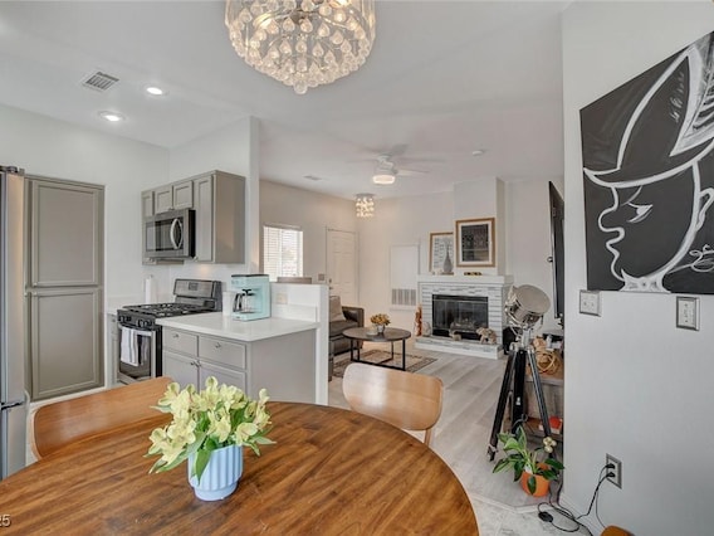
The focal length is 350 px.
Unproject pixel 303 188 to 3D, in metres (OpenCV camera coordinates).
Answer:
(-0.98, -1.44, 6.34)

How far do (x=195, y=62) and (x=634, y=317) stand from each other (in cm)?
293

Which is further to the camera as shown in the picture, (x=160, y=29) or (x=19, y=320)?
(x=160, y=29)

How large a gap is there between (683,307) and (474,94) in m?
2.19

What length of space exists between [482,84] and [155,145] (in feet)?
11.3

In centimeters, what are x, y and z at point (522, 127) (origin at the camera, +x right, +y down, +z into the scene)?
(167, -142, 366)

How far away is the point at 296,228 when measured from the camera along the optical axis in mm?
6285

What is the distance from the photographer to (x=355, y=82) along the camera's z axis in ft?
8.74

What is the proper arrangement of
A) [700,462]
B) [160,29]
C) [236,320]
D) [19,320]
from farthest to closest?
[236,320]
[160,29]
[19,320]
[700,462]

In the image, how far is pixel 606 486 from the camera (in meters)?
1.75

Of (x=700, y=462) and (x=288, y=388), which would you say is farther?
(x=288, y=388)

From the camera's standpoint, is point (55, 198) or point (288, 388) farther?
point (55, 198)

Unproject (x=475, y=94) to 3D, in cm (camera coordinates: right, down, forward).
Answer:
(96, -141, 293)

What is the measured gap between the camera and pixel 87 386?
3395 mm

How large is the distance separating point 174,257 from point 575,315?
3.29 m

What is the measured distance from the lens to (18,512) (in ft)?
2.49

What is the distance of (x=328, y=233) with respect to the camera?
696 cm

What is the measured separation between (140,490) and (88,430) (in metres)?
0.54

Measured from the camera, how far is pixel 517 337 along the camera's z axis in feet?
8.32

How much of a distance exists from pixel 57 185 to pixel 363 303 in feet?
18.3

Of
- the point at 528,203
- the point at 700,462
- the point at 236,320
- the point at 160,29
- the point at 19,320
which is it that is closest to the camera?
the point at 700,462

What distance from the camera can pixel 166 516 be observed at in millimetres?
771

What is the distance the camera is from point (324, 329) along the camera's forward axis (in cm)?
279
